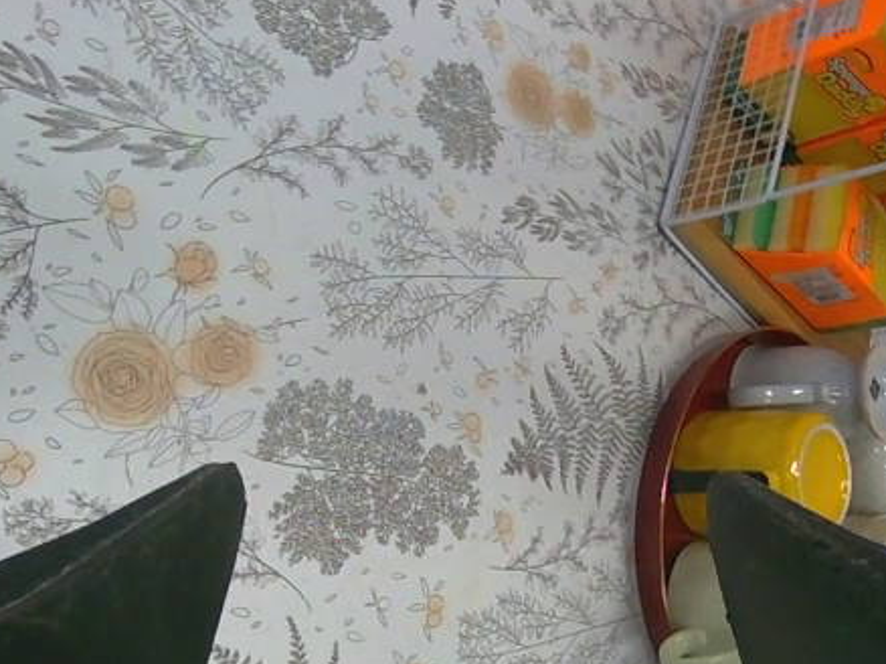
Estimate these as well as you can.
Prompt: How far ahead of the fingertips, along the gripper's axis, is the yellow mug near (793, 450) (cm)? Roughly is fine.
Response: approximately 20 cm

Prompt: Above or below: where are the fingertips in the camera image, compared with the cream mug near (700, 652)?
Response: above

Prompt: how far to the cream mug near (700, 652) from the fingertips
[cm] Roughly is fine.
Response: approximately 38 cm

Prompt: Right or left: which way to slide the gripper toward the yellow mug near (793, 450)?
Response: right

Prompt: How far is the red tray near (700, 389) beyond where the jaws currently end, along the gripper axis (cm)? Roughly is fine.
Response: approximately 28 cm

